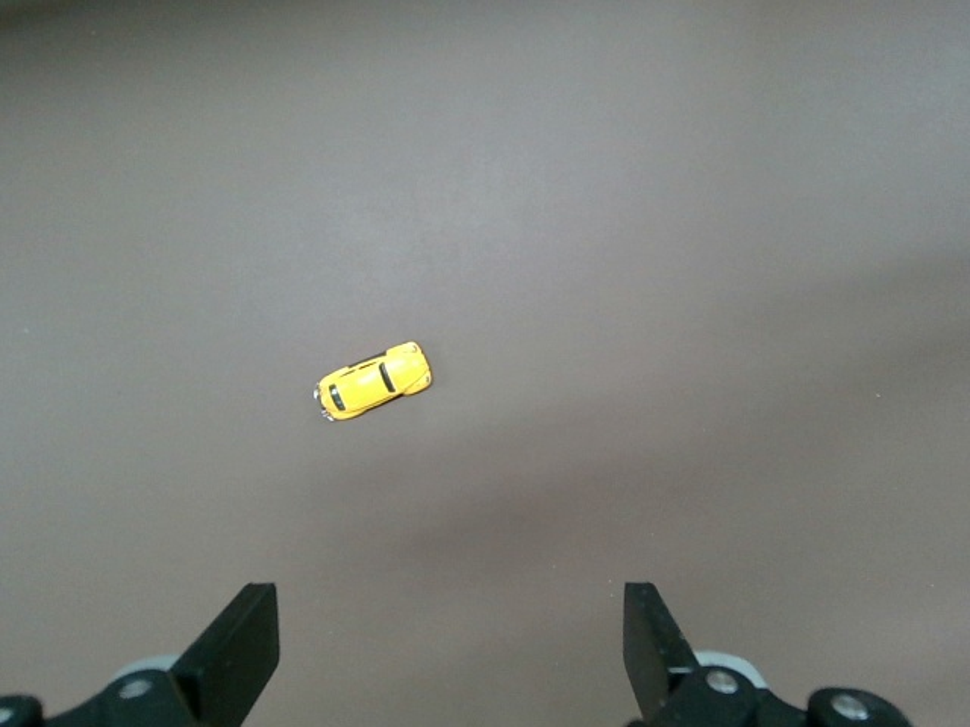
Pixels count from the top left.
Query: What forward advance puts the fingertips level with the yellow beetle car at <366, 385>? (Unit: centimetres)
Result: About 38.0 centimetres.
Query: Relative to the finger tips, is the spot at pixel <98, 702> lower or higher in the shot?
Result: The spot at pixel <98, 702> is lower in the shot.
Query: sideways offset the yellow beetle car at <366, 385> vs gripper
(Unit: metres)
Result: It comes to 0.104 metres to the left.
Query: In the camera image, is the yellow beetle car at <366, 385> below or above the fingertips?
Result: The yellow beetle car at <366, 385> appears above the fingertips in the camera image.
